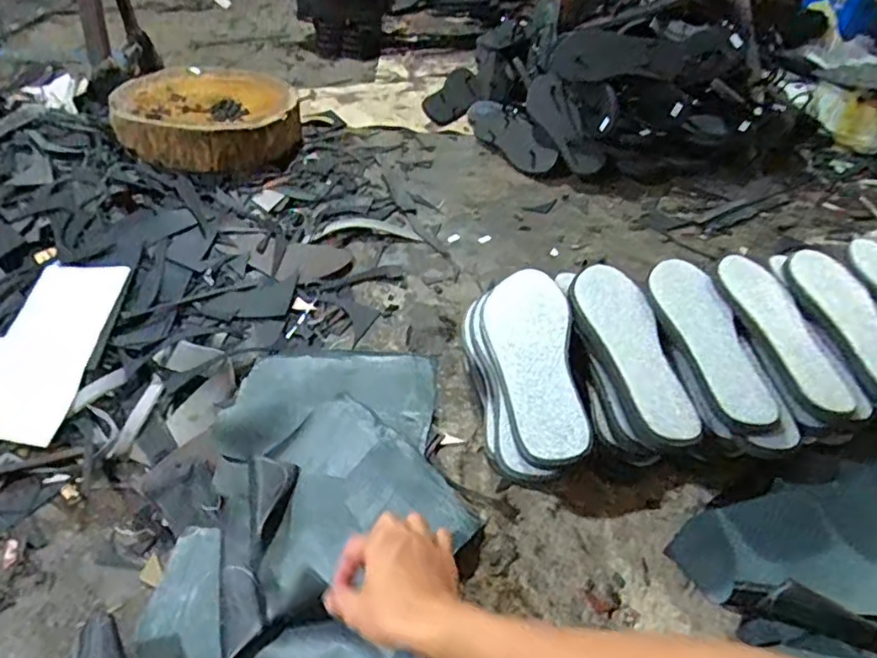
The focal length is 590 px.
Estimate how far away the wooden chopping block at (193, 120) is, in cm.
119.3
